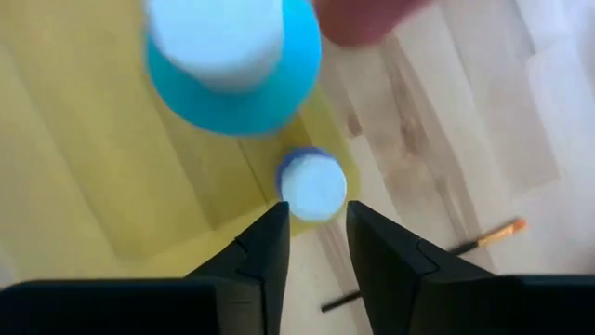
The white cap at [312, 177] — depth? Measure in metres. 0.121
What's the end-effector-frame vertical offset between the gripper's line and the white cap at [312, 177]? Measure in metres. 0.008 up
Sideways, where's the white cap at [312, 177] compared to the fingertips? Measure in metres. 0.004 left
